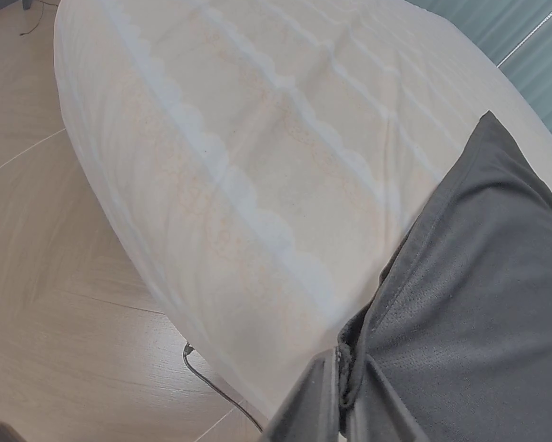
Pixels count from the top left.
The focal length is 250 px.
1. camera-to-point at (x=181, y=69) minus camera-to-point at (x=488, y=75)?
roughly -312 millimetres
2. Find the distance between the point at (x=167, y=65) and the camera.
roughly 156 millimetres
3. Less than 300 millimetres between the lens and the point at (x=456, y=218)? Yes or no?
yes
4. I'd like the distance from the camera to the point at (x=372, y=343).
roughly 107 millimetres
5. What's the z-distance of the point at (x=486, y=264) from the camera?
roughly 145 millimetres
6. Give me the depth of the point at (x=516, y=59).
roughly 831 millimetres
